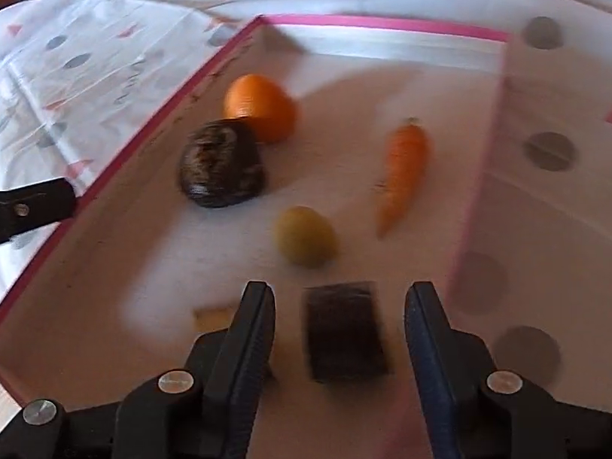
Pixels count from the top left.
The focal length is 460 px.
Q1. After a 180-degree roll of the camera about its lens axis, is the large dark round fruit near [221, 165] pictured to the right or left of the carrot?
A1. Right.

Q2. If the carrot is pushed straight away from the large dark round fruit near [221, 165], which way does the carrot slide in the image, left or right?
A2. Right.

